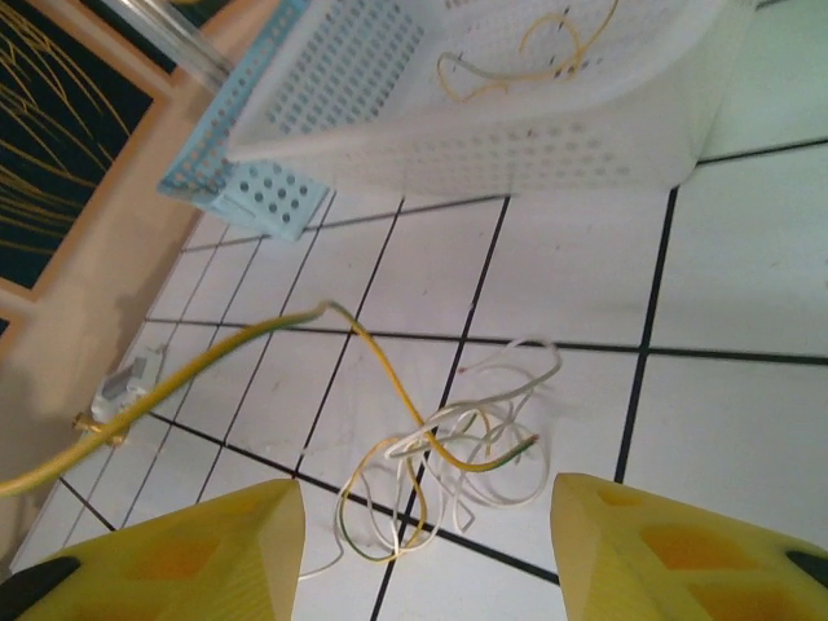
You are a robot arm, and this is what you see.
(1) How much more forward travel do the fingers need to be level with the white basket located at x=518, y=117?
a. 6cm
b. 28cm
c. 13cm
d. 3cm
Solution: c. 13cm
(2) For alignment with the white basket located at x=518, y=117, how should the TCP move across and up or down in its own frame?
a. left: 3cm / down: 5cm
b. right: 3cm / down: 5cm
c. right: 3cm / up: 5cm
d. left: 3cm / up: 5cm
Solution: c. right: 3cm / up: 5cm
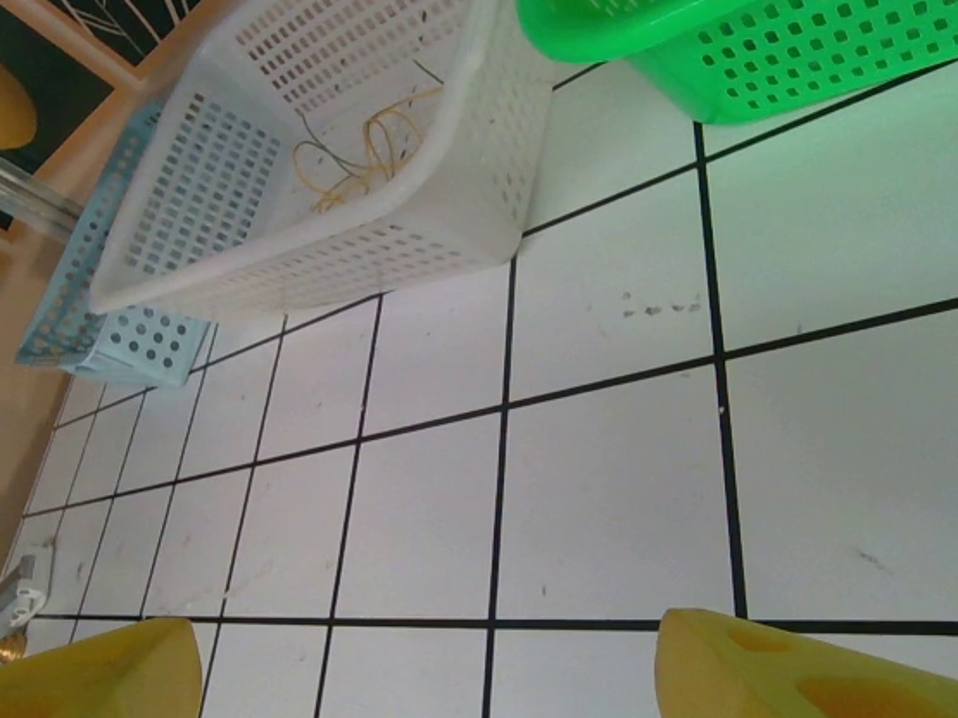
(3) How much more forward travel do the fingers need to be level with the green basket located at x=720, y=56?
a. 38cm
b. 21cm
Solution: b. 21cm
(4) For alignment with the green basket located at x=720, y=56, how should the TCP move across and up or down in its own frame?
a. left: 11cm / up: 7cm
b. right: 11cm / up: 7cm
c. left: 11cm / down: 7cm
d. right: 11cm / down: 7cm
Solution: b. right: 11cm / up: 7cm
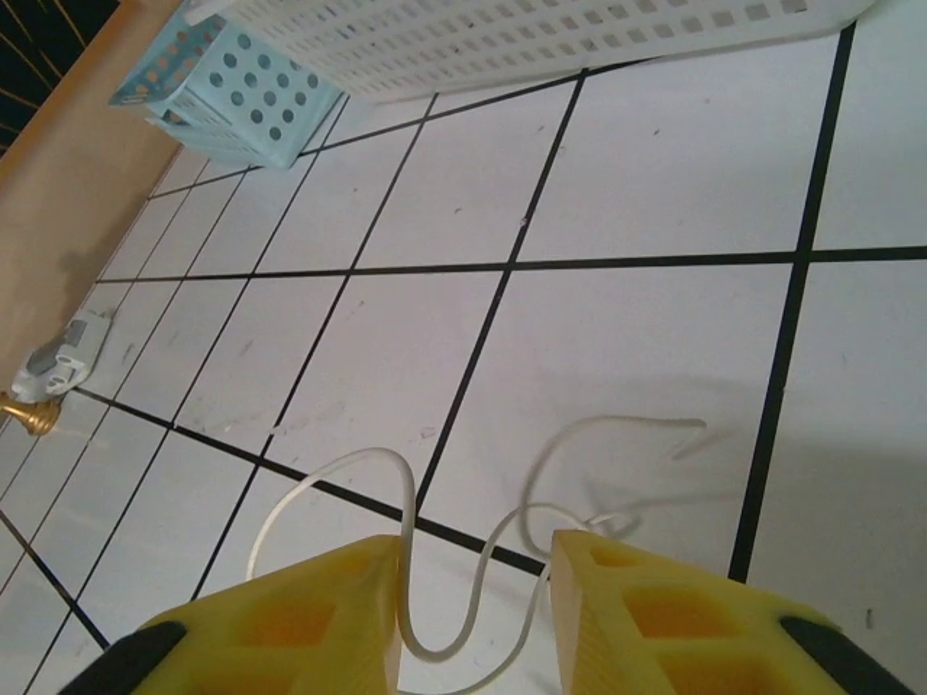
(5) How much more forward travel do the fingers need to be level with the blue basket located at x=239, y=87?
a. 19cm
b. 12cm
c. 7cm
d. 32cm
Solution: d. 32cm
(6) For alignment with the blue basket located at x=239, y=87, how should the TCP move across and up or down in its own frame?
a. right: 14cm / down: 6cm
b. right: 14cm / up: 6cm
c. left: 14cm / up: 6cm
d. left: 14cm / down: 6cm
Solution: c. left: 14cm / up: 6cm
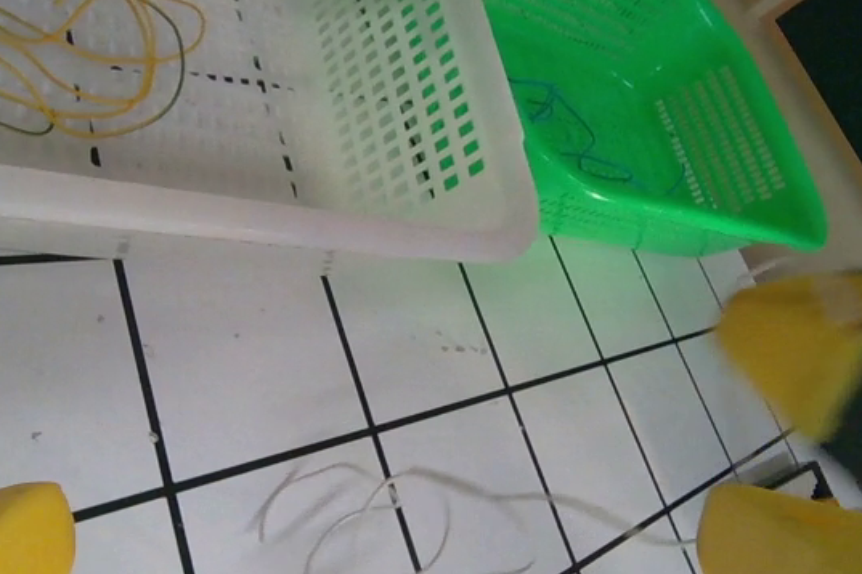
(7) How much more forward travel do the fingers need to be level with the white basket located at x=410, y=108?
a. 45cm
b. 25cm
c. 80cm
Solution: b. 25cm
